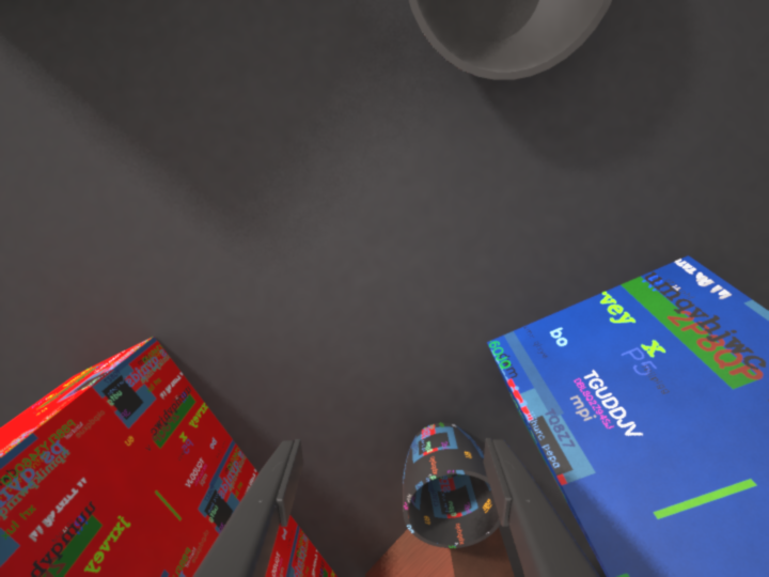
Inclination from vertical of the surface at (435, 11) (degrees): 42°
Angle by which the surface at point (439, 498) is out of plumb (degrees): 12°
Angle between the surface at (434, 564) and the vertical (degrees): 0°
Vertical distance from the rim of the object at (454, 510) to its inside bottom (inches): 1.7 in
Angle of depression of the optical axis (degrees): 71°
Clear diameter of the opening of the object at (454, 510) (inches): 2.1 in
